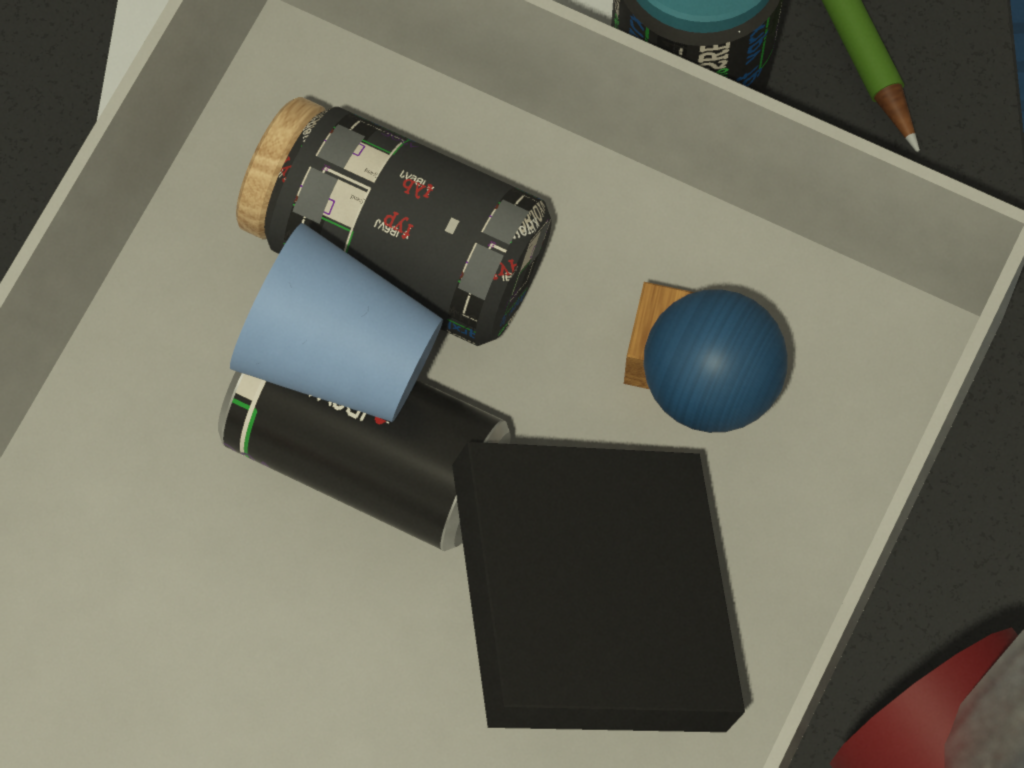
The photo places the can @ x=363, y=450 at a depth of 1.51 m.
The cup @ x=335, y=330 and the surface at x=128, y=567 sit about 0.17 m from each other.
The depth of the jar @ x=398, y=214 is 1.54 m.
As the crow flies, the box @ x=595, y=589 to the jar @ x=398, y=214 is 0.20 m.
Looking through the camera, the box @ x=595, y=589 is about 1.46 m away.
